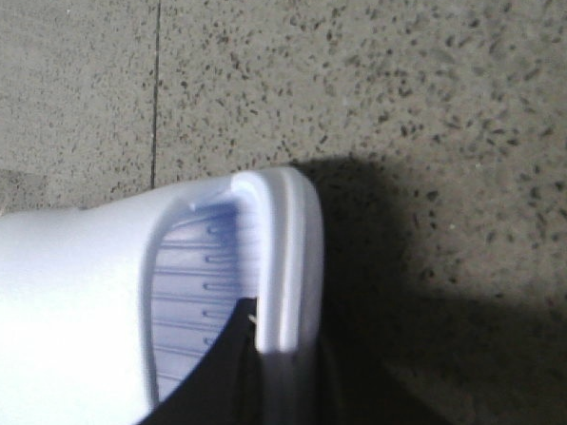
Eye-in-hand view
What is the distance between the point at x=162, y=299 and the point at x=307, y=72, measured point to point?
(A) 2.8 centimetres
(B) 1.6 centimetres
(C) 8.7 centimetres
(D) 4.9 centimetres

(C) 8.7 centimetres

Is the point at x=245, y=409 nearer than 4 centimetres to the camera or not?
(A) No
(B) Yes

(A) No

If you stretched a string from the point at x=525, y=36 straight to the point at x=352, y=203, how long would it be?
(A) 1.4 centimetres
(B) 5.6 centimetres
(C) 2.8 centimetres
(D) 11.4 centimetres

(B) 5.6 centimetres

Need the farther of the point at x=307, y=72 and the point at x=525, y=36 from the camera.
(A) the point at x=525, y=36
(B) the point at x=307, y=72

(B) the point at x=307, y=72

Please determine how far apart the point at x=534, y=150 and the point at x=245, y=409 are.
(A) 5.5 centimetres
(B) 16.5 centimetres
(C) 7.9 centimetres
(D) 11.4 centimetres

(C) 7.9 centimetres

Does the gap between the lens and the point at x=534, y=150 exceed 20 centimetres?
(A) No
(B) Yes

(A) No

